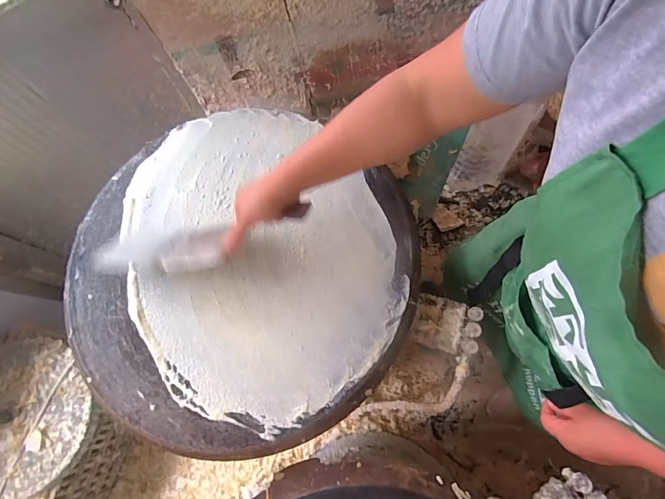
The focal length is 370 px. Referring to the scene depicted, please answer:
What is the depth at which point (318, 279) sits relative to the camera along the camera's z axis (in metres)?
0.64

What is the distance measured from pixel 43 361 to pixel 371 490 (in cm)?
103.8

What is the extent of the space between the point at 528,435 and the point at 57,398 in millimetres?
1434

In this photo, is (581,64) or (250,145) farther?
(250,145)

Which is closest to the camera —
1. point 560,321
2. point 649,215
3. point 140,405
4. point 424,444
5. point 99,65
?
point 649,215

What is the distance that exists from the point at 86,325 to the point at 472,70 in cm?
72.3

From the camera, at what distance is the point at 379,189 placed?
2.268ft

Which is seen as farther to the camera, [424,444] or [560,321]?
[424,444]

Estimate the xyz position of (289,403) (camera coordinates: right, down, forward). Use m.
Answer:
(-0.068, 0.244, 0.590)

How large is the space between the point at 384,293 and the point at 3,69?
0.94 m

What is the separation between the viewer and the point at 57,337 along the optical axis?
1138 mm

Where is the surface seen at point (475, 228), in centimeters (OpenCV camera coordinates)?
(55.9, -8.0, 143.4)

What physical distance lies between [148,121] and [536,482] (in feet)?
5.40

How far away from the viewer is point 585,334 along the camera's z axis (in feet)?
0.92

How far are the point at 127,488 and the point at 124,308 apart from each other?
1.00 meters

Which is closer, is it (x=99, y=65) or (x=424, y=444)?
(x=99, y=65)

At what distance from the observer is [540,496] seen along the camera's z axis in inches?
23.32

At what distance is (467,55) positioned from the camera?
0.985 feet

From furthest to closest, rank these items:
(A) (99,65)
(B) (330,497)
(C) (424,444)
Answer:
(C) (424,444)
(A) (99,65)
(B) (330,497)

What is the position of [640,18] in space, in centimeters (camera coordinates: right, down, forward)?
(15.9, -11.9, 18.7)

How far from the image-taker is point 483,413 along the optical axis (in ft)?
4.08

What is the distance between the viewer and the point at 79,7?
2.676ft

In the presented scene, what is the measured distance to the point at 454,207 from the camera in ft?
4.82
